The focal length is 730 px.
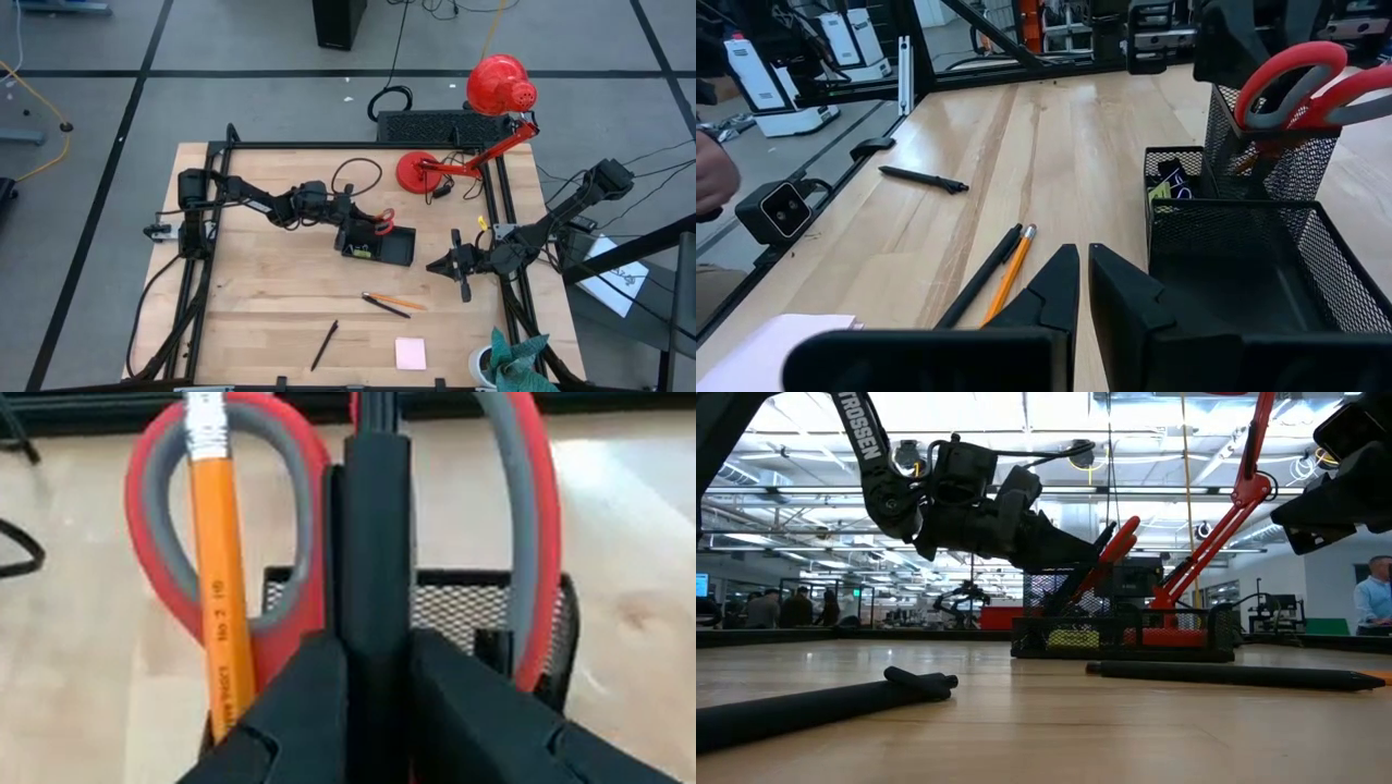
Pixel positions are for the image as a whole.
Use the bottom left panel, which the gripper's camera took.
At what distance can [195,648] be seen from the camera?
0.290 meters

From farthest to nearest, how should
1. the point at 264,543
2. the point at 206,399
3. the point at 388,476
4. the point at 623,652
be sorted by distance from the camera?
the point at 264,543, the point at 623,652, the point at 206,399, the point at 388,476

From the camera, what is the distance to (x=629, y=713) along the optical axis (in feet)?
0.889

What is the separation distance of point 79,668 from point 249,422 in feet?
0.593

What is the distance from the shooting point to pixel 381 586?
0.101 metres

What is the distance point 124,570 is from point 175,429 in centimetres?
21.1

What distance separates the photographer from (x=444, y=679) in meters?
0.089

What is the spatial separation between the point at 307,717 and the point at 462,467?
14.55 inches

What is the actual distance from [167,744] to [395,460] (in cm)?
17.6

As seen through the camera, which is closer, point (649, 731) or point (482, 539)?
point (649, 731)

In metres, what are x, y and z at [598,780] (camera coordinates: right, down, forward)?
(0.021, 0.016, 0.064)

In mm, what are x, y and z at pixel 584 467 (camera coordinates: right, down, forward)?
(139, -72, 435)

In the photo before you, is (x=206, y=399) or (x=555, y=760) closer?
(x=555, y=760)

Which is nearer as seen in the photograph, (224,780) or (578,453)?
(224,780)

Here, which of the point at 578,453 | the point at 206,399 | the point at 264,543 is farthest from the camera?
the point at 578,453

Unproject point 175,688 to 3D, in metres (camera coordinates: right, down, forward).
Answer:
(-0.065, 0.037, 0.271)

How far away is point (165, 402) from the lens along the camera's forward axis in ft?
1.485

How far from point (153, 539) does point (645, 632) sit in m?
0.237

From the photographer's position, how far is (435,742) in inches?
3.48

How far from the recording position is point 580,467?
434 mm

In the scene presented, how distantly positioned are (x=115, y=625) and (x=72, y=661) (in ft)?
0.083

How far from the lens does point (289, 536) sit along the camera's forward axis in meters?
0.360

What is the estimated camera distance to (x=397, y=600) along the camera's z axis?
0.101 metres
